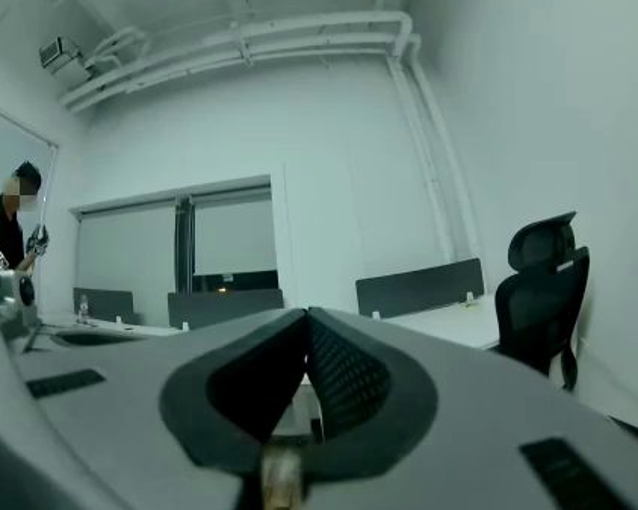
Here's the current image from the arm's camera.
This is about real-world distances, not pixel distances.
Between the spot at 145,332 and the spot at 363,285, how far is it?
4.7 ft
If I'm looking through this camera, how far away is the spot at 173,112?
5.1 ft
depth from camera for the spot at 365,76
4.9 ft
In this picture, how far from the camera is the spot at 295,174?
4.9 ft
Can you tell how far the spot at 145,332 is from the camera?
4.4 ft
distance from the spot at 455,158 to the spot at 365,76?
3.3 ft
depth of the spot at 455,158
4.6 ft
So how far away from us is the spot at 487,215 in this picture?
4.4 ft
